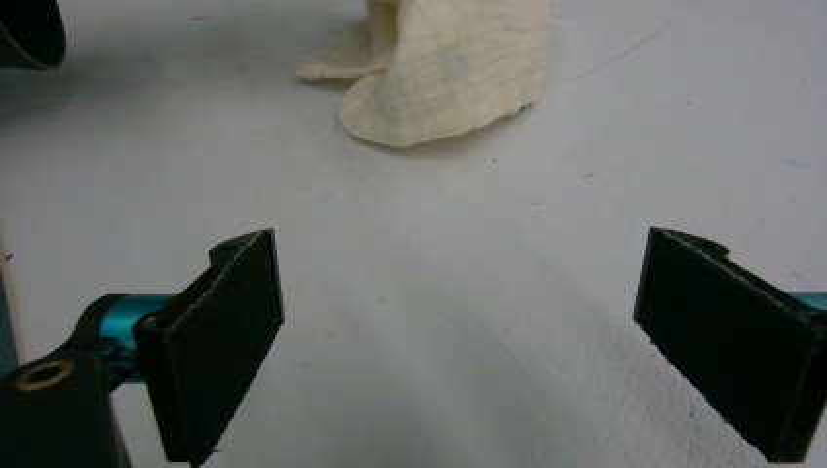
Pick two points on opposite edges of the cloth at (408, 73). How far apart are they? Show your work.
True span: about 14.3 cm
Edges: (299, 73), (543, 73)
Span in pixels = 543 - 299 = 244 px
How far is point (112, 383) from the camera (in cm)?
6.1
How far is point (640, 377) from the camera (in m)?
0.134
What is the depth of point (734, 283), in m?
0.071
